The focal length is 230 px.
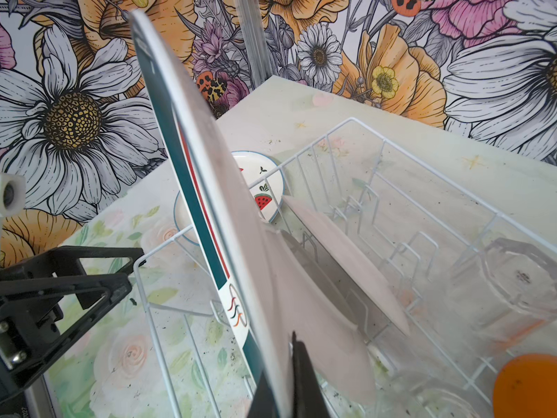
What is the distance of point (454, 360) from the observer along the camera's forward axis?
0.810 feet

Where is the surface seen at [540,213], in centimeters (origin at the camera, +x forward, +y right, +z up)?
(31.8, 37.3, -0.6)

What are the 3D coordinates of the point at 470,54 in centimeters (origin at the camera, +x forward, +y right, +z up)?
(36.6, 29.9, 22.4)

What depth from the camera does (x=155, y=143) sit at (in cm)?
58.2

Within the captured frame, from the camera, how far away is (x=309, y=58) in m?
0.584

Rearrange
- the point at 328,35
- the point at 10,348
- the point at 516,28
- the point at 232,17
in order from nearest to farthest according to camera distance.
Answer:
the point at 10,348, the point at 516,28, the point at 328,35, the point at 232,17

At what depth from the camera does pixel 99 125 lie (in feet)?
1.605

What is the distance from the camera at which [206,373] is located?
0.952 feet

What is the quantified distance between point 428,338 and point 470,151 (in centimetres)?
31.6

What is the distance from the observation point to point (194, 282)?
1.198 ft

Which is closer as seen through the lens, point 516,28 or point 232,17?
point 516,28

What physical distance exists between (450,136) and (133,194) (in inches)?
25.09

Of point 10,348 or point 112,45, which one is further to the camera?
point 112,45

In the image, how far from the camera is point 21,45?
382 millimetres

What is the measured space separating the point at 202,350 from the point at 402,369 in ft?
0.815

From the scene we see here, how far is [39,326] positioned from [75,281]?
0.177 ft

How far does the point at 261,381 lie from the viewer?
0.069 meters
